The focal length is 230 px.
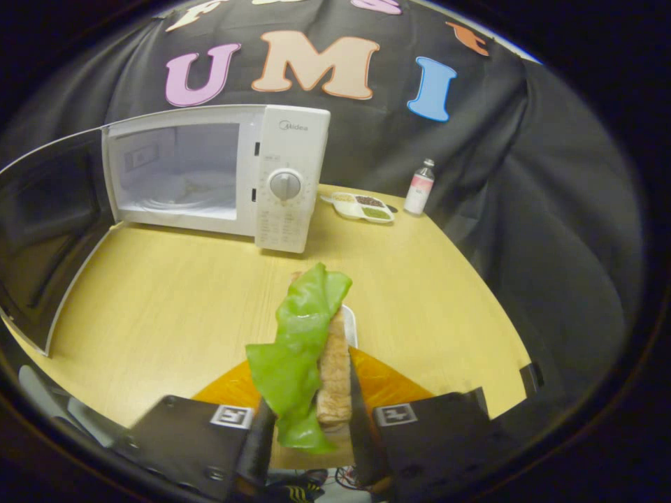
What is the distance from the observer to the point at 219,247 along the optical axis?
1.130 ft

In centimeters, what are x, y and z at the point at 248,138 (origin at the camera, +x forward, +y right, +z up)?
(25.7, -11.5, 17.9)

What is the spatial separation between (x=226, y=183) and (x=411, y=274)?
15.48 inches

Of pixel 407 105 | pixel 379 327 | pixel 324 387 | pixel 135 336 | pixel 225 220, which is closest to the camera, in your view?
pixel 324 387

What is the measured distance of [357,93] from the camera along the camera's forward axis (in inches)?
20.20

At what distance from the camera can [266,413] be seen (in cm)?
6.3

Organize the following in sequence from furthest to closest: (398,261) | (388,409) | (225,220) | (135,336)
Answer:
(398,261) > (225,220) > (135,336) > (388,409)

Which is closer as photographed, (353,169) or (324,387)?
(324,387)

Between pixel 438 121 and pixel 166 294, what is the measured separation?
2.924 ft

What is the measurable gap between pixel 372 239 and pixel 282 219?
226mm

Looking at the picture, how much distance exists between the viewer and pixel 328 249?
1.361ft

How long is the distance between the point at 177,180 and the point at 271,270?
0.287 metres

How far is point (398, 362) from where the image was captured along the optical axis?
23.6 cm

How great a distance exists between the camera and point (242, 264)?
32.4 cm

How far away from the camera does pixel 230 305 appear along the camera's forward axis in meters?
0.254

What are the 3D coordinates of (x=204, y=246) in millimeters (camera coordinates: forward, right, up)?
(337, -223, 11)

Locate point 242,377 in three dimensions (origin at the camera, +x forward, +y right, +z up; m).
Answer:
(0.089, -0.045, -0.073)

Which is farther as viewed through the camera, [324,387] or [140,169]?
[140,169]

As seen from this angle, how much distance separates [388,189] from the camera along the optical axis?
29.53 inches

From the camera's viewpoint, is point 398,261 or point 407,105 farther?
point 407,105

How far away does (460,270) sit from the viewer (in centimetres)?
45.4

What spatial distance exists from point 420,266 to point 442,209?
533 mm

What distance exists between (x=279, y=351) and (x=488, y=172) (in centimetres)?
102.1
